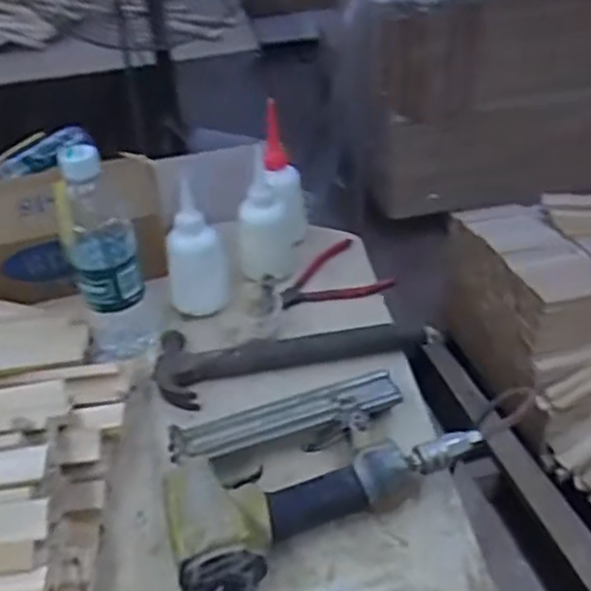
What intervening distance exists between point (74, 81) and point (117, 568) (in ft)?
3.986

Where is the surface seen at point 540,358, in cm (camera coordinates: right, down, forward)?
(44.1, 11.3, 127.8)

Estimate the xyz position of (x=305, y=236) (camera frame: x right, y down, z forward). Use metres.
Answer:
(0.012, -0.075, 0.898)

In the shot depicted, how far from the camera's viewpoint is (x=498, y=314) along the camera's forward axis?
1.356m

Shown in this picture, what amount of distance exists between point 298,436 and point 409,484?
0.104m

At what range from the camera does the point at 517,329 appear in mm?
1308

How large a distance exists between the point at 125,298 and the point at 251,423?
186 mm

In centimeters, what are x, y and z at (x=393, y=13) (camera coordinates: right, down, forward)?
(22.1, -63.9, 159.1)

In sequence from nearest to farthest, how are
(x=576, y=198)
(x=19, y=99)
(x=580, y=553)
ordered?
(x=580, y=553) → (x=576, y=198) → (x=19, y=99)

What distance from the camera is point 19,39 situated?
5.260 ft

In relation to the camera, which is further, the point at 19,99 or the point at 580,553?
the point at 19,99

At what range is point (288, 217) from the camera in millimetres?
847

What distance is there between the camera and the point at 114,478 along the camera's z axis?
614 millimetres

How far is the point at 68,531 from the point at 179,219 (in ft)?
1.089

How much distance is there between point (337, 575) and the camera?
0.546 meters

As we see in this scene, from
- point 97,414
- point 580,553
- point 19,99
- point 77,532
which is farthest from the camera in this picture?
point 19,99

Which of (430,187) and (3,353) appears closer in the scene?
(3,353)

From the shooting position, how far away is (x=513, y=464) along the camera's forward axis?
51.34 inches

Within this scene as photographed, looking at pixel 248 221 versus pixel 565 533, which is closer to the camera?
pixel 248 221

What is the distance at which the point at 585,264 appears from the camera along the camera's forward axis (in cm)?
130.9

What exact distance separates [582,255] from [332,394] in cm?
86.2

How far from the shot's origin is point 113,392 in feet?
2.191

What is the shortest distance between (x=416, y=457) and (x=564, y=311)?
0.782m
